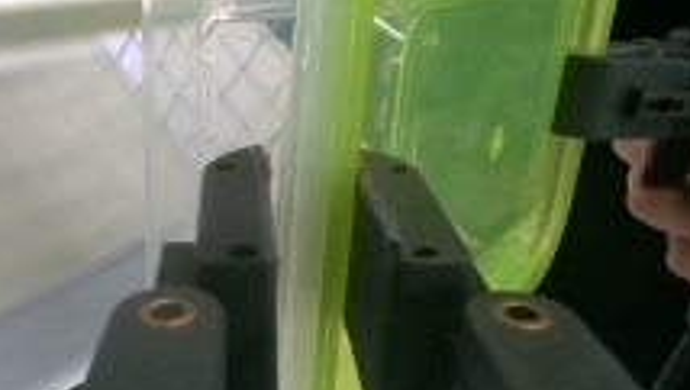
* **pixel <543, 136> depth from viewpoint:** 216 millimeters.
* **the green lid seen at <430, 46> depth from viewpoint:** 190 millimeters.
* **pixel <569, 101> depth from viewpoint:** 212 millimeters.
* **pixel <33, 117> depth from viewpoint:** 387 millimeters.
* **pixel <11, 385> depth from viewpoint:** 304 millimeters.
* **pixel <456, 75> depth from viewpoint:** 197 millimeters.
